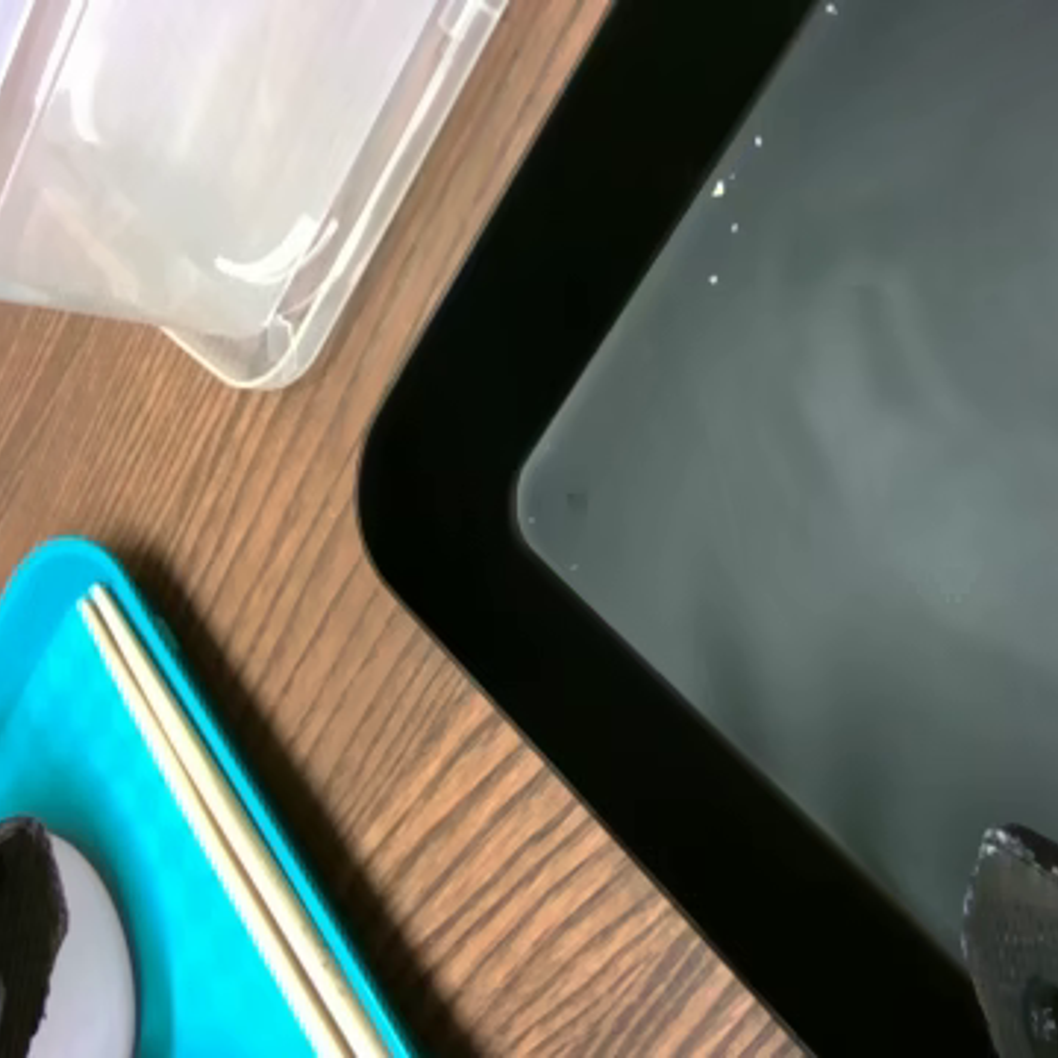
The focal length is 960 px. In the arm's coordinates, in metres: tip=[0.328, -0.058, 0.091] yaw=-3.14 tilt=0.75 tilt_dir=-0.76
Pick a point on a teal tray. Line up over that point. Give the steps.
Teal tray: at (36, 753)
Going straight down, the gripper lands at: (813, 738)
Offset right in the image ≈ -0.272 m
Offset up in the image ≈ -0.032 m
Image right, in the arm's axes = (cos(yaw), sin(yaw)) = (cos(-3.14), sin(-3.14)) = (-1.000, -0.002)
Image up, in the arm's axes = (-sin(yaw), cos(yaw)) = (0.002, -1.000)
Move = offset right × image right + offset up × image up = -0.272 × (-1.000, -0.002) + (-0.032) × (0.002, -1.000) = (0.272, 0.033) m
New position = tip + move = (0.328, -0.058) + (0.272, 0.033) = (0.600, -0.025) m
Length of the move = √(0.272² + 0.033²) = 0.274 m
Lined up already (within 0.02 m)? 0.274 ≥ 0.02, so no
